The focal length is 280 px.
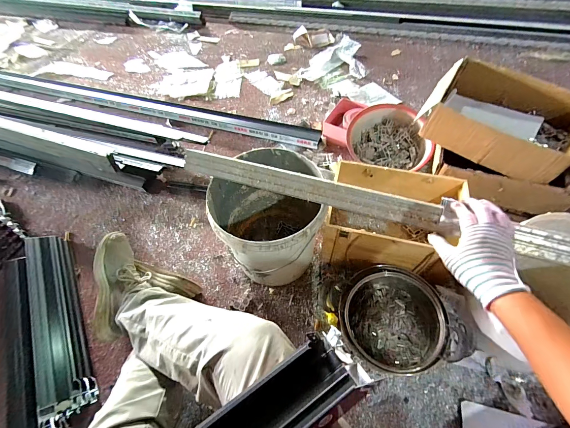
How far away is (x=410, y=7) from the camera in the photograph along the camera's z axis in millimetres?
1919

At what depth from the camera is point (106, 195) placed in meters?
1.14

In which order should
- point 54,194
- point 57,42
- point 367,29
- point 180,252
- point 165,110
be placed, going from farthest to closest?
point 57,42, point 367,29, point 165,110, point 54,194, point 180,252

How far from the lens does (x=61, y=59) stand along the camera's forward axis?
188.6 centimetres

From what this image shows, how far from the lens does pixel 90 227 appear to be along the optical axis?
1071mm

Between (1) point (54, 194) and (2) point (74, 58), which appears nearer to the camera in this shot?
(1) point (54, 194)

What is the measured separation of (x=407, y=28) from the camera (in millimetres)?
1827

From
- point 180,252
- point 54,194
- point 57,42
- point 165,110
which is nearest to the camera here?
point 180,252

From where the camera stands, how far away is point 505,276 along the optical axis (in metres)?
0.42

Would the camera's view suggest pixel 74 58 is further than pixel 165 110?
Yes

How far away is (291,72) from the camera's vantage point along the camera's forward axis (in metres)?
1.65

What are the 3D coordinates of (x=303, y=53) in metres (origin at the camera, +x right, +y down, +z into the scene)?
(0.118, -1.021, 1.813)

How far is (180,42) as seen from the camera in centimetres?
192.9

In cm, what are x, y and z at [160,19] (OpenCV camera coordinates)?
(-92.3, -143.9, 210.7)

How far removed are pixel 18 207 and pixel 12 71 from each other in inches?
47.66

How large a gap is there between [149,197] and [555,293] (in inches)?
53.65

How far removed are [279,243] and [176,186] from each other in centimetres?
69.1

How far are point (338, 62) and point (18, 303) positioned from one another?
5.816 feet

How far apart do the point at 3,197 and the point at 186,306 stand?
1113mm

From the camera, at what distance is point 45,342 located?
2.422 feet

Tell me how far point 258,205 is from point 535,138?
0.90 metres

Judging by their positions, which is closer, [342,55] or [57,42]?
[342,55]

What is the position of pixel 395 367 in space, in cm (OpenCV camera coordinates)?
(28.2, 39.1, 72.6)
